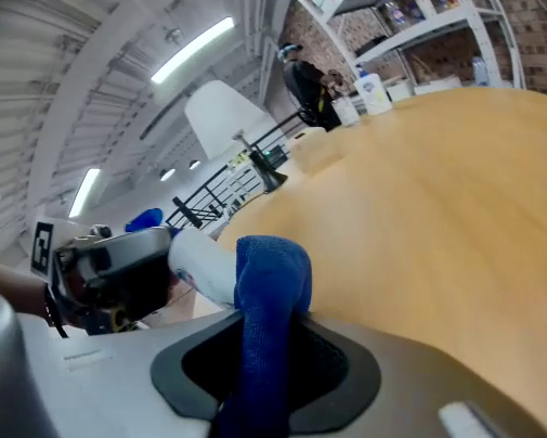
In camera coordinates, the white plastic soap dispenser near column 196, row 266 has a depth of 114 mm.
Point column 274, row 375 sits 66 mm from the camera.
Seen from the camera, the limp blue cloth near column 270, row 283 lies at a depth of 92 mm.
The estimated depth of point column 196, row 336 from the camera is 60 mm.
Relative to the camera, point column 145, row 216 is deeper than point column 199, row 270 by 27 mm.
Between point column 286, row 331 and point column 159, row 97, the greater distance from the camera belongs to point column 159, row 97.
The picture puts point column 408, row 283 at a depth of 104 mm.
